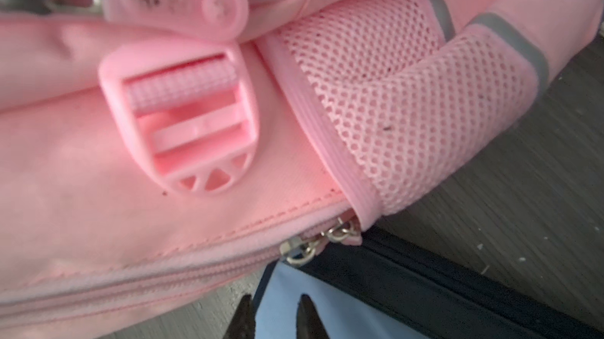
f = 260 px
1. Suppose the image is mirrored across its horizontal midline. Is the pink plastic buckle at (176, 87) then left or right of centre?
Left.
2. To drop the pink plastic buckle out of the shot soonest, which way should the camera pan, right or left?
Right.
